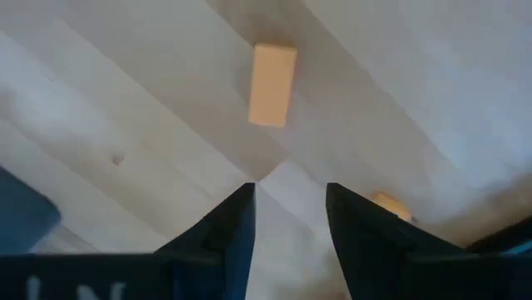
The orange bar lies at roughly 20.0 cm from the camera.
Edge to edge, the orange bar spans 3.1 cm.
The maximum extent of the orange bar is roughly 6.2 cm.
